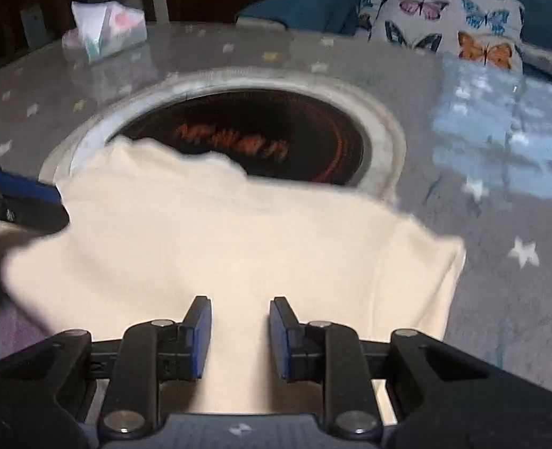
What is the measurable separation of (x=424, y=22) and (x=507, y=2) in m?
0.409

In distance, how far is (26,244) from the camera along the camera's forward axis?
0.670ft

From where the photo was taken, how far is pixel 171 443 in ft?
0.171

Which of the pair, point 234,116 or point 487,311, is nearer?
point 487,311

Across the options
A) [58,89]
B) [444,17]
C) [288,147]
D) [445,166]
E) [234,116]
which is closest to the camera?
[445,166]

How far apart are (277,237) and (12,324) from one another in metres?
0.164

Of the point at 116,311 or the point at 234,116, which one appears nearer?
the point at 116,311

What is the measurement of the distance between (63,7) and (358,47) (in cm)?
196.9

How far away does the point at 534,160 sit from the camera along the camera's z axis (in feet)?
0.991

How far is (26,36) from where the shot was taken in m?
3.318

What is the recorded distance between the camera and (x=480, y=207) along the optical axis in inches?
10.10

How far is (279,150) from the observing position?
1.065 feet

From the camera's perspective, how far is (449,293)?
0.604 feet

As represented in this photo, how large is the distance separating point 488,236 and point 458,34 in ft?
4.338

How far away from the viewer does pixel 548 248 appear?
8.80 inches

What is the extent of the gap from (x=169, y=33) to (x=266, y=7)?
0.821 meters

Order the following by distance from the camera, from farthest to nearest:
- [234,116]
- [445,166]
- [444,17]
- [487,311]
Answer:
1. [444,17]
2. [234,116]
3. [445,166]
4. [487,311]

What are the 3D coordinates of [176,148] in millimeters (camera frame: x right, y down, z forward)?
(-86, -66, 333)

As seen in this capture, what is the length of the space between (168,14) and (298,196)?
2.592 metres

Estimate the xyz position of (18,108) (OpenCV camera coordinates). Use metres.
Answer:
(-0.341, -0.154, 0.428)

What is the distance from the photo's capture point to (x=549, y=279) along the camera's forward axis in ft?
0.670

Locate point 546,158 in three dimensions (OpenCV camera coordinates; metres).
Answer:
(0.257, -0.059, 0.304)

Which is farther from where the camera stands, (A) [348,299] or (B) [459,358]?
(A) [348,299]
